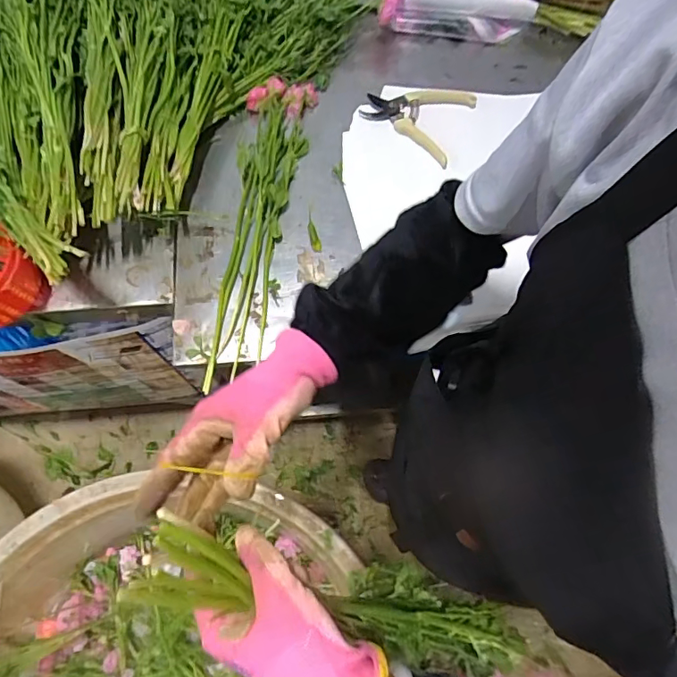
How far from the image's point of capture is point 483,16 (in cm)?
87.2

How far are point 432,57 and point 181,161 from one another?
472mm

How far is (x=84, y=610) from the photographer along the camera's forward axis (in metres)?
0.928

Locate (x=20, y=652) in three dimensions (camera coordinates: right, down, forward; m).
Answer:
(-0.521, 0.514, 0.836)

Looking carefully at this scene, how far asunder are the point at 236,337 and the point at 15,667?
2.201ft

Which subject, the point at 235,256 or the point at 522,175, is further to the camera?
the point at 235,256

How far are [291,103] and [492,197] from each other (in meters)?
0.560

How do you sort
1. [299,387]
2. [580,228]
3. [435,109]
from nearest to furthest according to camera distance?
[580,228]
[299,387]
[435,109]

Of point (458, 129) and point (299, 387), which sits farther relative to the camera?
point (458, 129)

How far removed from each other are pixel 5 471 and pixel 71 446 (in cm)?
18.0

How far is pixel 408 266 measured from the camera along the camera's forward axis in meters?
0.416

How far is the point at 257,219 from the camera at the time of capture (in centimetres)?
72.8

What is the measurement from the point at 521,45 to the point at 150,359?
85.3 centimetres

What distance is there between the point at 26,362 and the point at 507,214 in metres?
0.772

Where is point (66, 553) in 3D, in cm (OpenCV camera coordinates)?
(-48.8, 38.6, 91.7)

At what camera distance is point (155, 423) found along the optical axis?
57.56 inches

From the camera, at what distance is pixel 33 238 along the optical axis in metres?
0.529

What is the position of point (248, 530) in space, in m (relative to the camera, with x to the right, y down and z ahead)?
(-0.057, 0.122, 0.325)

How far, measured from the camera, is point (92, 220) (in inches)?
25.54

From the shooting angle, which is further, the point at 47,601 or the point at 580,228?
the point at 47,601

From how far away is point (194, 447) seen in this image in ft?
1.157

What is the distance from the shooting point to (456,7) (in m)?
0.868

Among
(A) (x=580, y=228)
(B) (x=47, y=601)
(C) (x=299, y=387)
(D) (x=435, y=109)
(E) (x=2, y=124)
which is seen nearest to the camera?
(A) (x=580, y=228)
